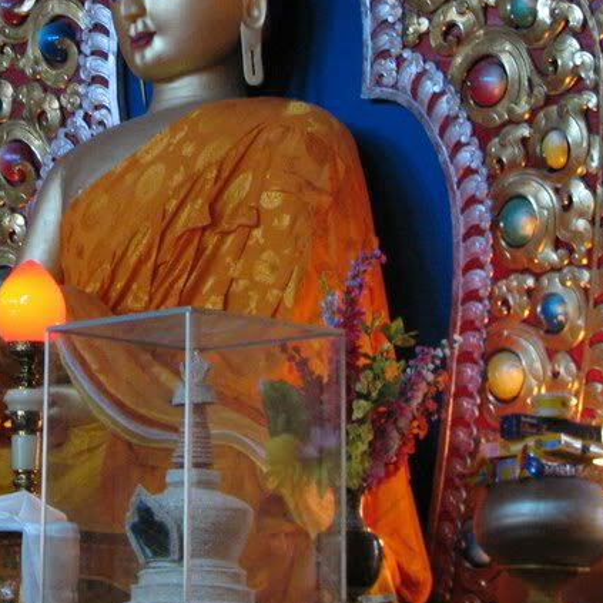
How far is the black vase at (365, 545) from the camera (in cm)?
358.6
